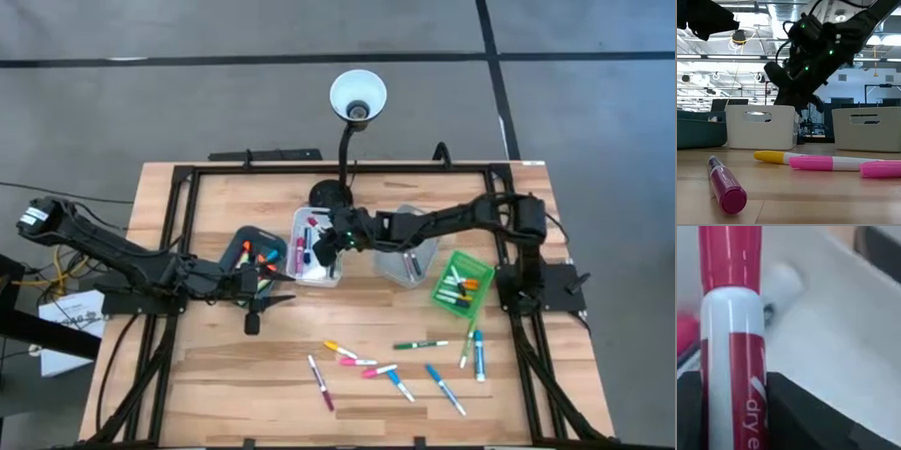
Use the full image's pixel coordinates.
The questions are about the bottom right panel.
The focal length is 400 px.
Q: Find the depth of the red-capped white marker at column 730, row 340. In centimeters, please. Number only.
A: 9.2
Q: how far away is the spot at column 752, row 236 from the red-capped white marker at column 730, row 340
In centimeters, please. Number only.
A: 2.8
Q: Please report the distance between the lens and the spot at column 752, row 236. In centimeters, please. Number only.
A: 10.2
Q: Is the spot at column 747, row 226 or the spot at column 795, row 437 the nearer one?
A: spot at column 795, row 437
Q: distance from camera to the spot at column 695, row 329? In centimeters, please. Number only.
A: 18.1
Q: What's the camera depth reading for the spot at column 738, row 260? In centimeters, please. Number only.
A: 9.8
